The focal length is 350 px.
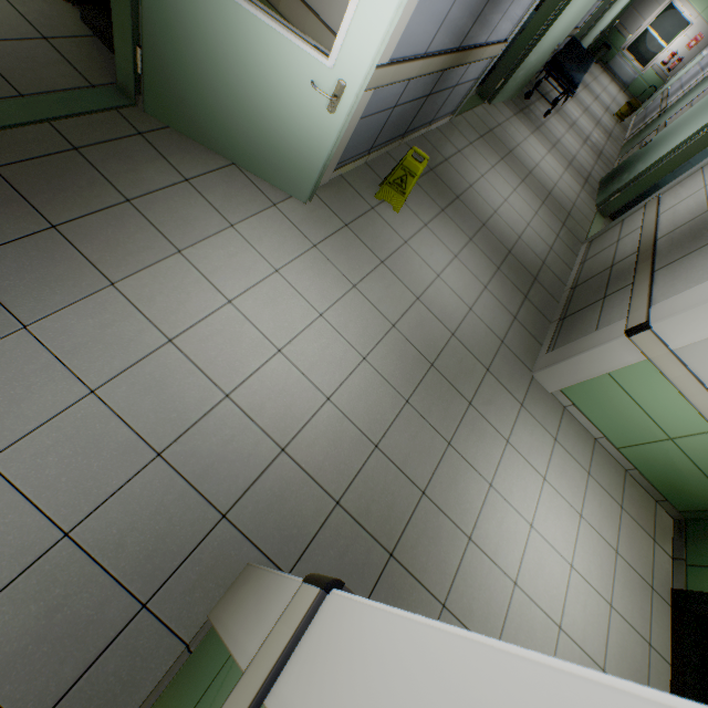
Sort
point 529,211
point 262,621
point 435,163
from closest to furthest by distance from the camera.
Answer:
point 262,621
point 435,163
point 529,211

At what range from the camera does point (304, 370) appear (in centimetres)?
261

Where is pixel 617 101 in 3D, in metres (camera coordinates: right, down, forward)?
(9.66, -9.25, 12.96)

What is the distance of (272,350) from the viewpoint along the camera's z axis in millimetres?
2555

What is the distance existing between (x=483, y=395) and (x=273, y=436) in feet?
6.78

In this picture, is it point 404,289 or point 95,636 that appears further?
point 404,289

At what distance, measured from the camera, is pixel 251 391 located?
2.36 m

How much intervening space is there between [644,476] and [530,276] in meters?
2.66

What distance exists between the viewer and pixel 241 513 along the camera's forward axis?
204cm

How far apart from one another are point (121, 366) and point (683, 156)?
334 inches

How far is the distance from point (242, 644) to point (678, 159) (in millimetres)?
8584

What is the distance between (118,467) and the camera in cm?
187

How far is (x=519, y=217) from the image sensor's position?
208 inches

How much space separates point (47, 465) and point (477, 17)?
491 centimetres

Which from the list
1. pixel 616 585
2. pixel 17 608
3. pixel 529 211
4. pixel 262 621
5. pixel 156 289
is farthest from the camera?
pixel 529 211

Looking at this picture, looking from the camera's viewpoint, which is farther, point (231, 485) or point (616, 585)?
point (616, 585)

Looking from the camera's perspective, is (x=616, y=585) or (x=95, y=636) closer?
(x=95, y=636)

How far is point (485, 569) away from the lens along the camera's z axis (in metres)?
2.63

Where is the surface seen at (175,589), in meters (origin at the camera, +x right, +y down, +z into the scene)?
(-0.90, 1.18, 1.78)

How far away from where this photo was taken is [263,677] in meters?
0.92

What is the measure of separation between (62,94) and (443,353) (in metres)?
3.60

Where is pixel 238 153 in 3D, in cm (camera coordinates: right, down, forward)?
(-97, -169, 298)

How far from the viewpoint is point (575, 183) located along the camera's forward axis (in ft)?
23.3
